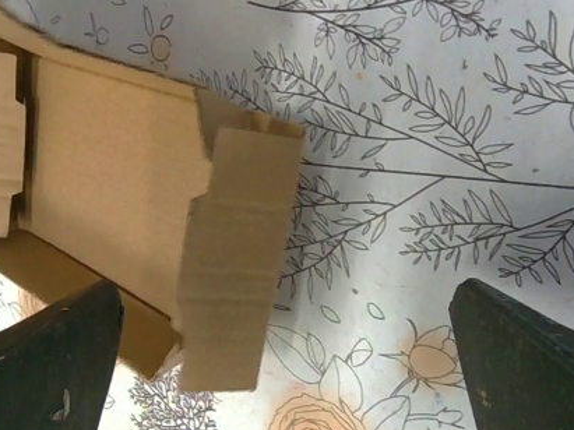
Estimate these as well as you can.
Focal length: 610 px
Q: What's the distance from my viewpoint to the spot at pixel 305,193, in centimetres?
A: ~18.5 cm
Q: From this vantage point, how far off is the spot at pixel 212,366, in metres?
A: ~0.168 m
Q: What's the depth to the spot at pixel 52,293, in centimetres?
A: ~22.0 cm
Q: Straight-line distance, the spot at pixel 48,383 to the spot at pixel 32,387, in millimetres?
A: ~6 mm
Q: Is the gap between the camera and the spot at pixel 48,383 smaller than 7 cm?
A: nope
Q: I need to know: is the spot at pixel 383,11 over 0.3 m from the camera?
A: nope
